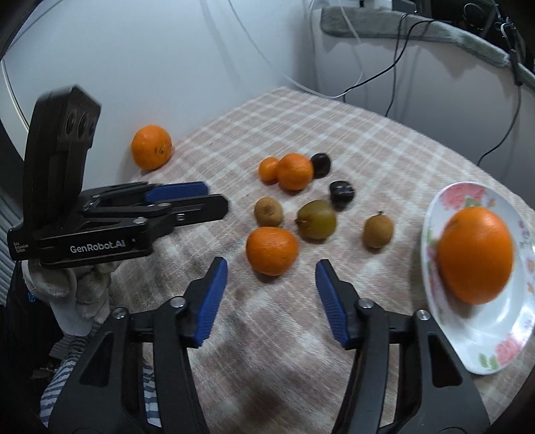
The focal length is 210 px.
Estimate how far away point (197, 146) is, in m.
0.309
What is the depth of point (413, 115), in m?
0.342
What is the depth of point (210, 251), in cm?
18.2
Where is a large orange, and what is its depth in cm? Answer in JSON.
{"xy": [151, 147], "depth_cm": 26.6}
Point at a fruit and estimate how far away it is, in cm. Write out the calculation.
Position in the image: (272, 249)
Endpoints: (246, 242), (295, 259)
Apparent size = √((295 − 246)² + (259 − 242)²) = 52 px
True size ≈ 3.6 cm
Depth = focal length × true size / apparent size = 210 × 3.6 / 52 = 14.5 cm
